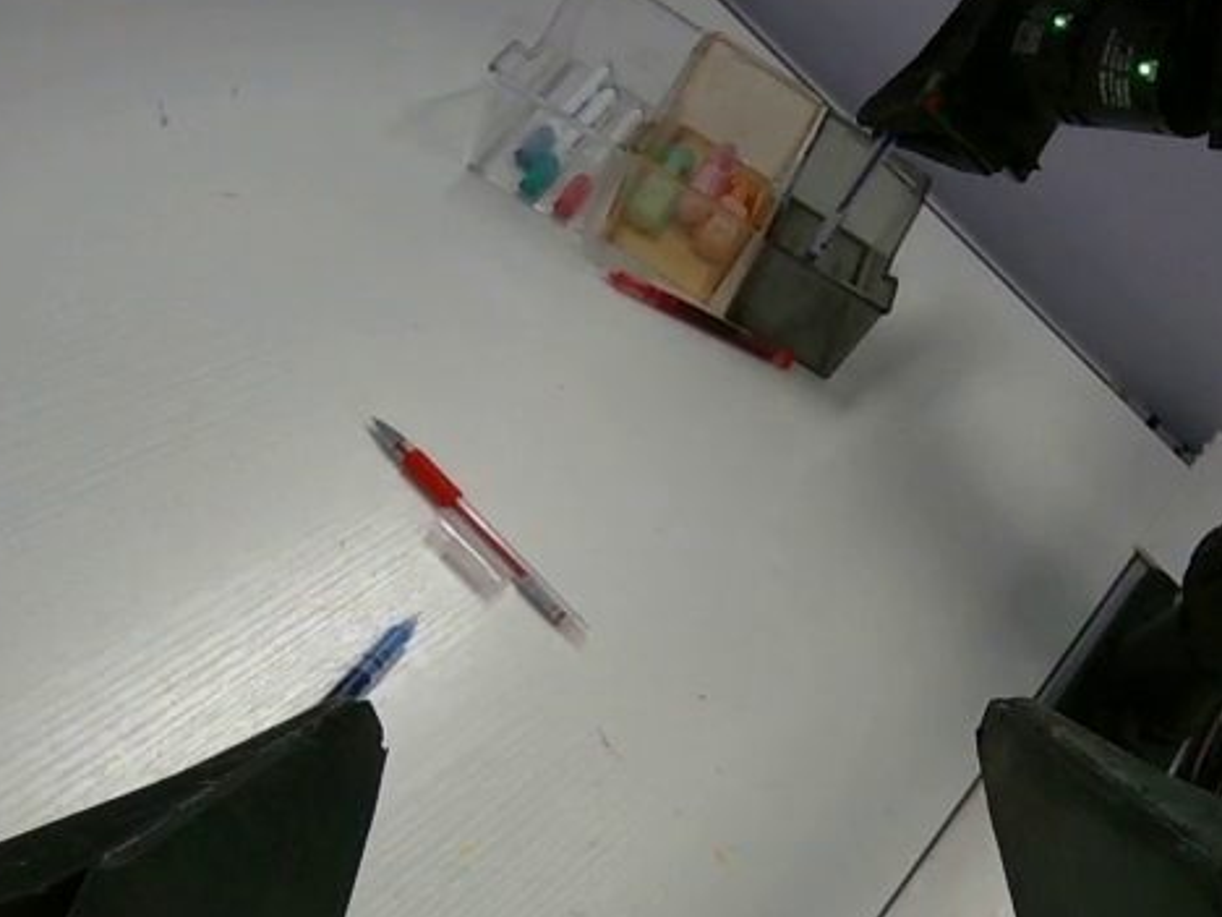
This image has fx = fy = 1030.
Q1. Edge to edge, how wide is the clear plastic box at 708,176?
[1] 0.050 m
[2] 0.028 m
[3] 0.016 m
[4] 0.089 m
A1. 4

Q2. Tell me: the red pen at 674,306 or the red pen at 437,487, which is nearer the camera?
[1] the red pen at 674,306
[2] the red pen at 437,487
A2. 2

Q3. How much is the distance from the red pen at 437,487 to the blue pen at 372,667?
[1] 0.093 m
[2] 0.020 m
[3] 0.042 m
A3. 1

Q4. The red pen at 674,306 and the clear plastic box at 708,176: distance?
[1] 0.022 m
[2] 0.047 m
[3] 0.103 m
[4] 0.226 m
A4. 3

